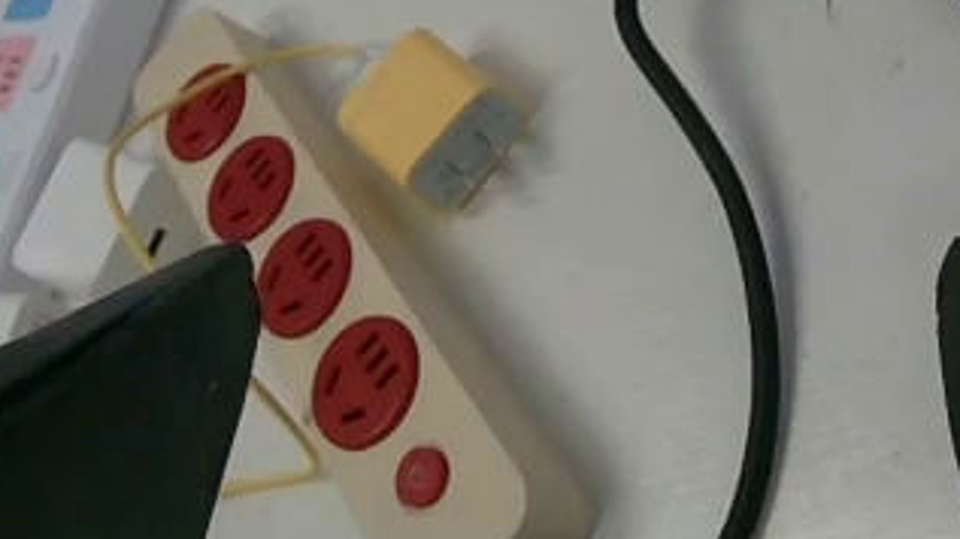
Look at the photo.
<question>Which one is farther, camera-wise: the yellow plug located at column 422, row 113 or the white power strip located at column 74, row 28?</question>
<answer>The white power strip.</answer>
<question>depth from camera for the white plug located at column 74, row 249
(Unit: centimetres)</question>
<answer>I'd estimate 41.1 centimetres.</answer>
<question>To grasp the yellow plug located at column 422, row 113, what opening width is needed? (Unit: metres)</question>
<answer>Best guess: 0.049 metres.</answer>
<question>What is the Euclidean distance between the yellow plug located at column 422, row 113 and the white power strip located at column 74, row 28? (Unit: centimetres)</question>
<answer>Just about 20.1 centimetres.</answer>
